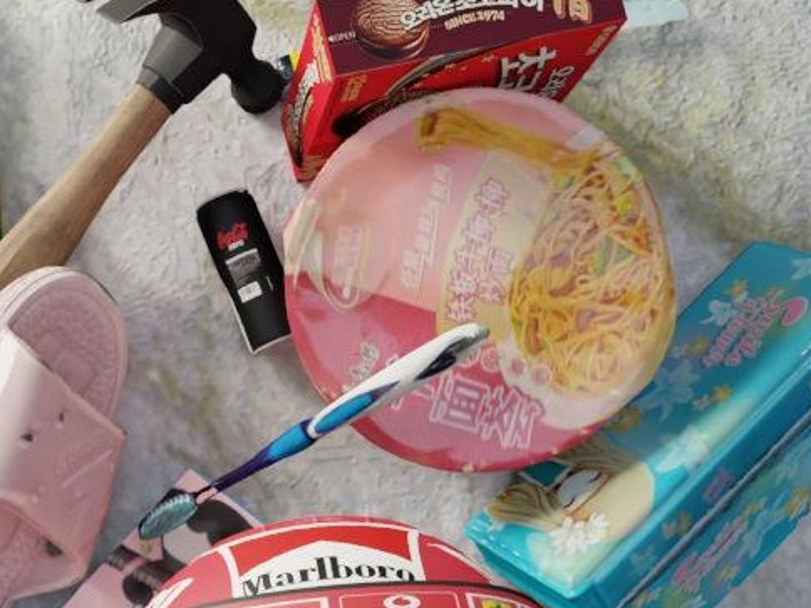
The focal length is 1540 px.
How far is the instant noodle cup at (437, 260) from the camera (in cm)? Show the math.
Endpoints: (283, 280), (672, 280)
Actual span ≈ 18.9 cm
Span in the image = 672 − 283 = 389 px
Depth = focal length × actual span / span in the image = 1540 × 18.9 / 389 = 74.8 cm
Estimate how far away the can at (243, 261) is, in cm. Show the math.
Endpoints: (218, 195), (279, 341)
Actual span ≈ 8.0 cm
Span in the image = √((279 − 218)² + (341 − 195)²) = 158 px
Depth = focal length × actual span / span in the image = 1540 × 8.0 / 158 = 78.0 cm
